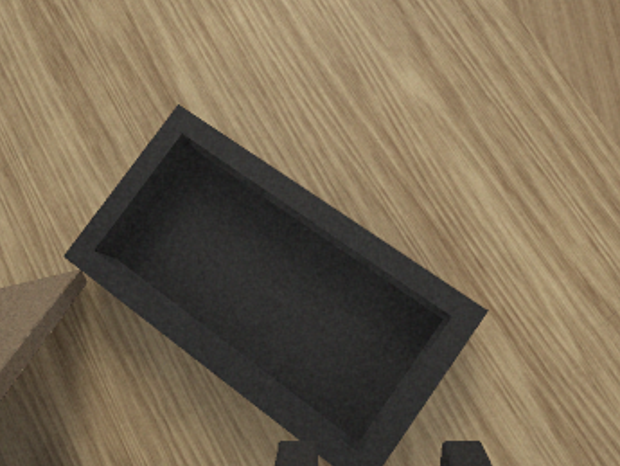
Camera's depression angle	77 deg
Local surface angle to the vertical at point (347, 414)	90 deg
